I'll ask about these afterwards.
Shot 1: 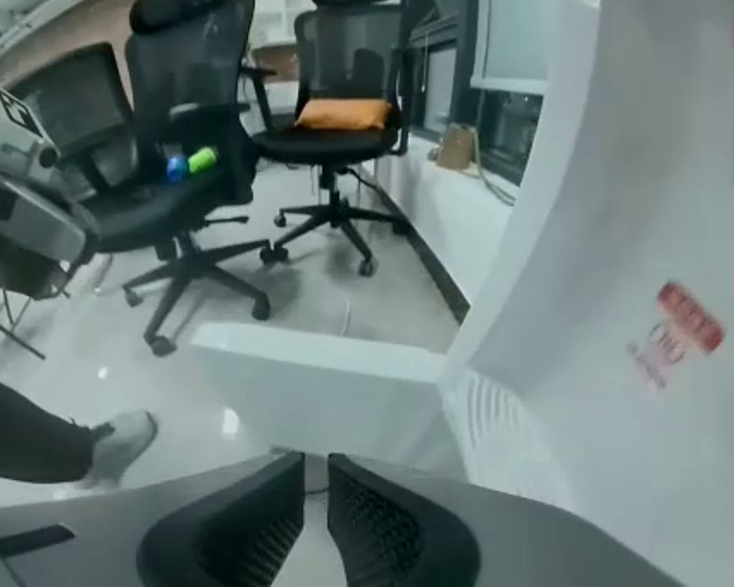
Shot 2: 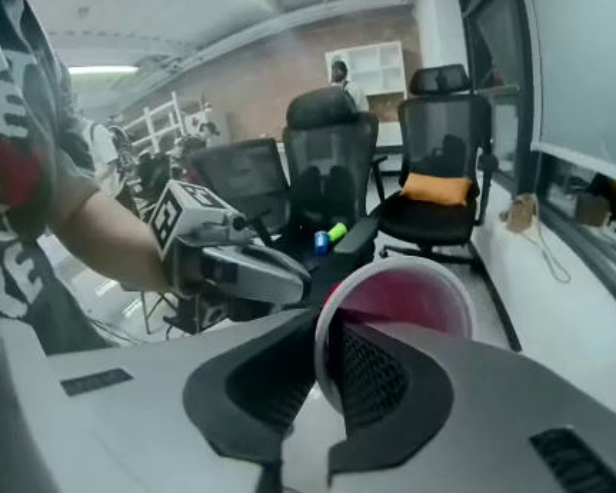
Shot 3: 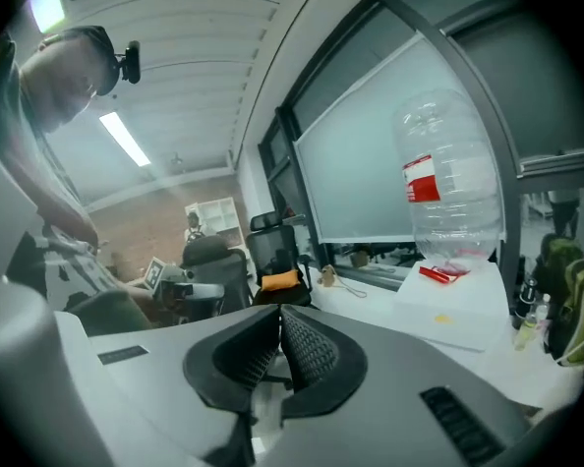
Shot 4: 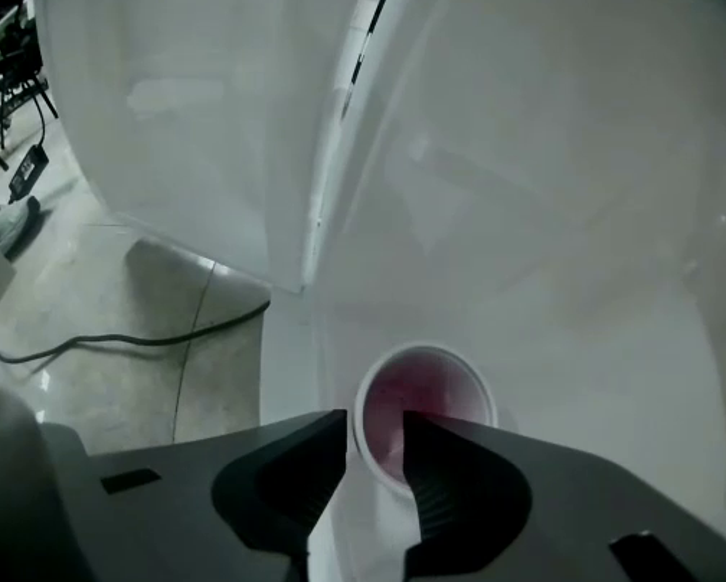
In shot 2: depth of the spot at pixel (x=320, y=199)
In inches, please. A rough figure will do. That's 41 in.
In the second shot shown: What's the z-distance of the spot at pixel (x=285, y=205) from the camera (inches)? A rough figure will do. It's 47 in away.
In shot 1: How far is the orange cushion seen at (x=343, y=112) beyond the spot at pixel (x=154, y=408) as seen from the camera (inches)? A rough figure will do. About 18 in.
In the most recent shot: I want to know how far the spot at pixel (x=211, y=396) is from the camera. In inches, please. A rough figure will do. Looks like 8 in.
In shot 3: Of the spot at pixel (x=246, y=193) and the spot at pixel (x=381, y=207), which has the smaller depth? The closer one is the spot at pixel (x=381, y=207).
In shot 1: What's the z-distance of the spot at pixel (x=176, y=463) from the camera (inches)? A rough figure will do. That's 16 in.
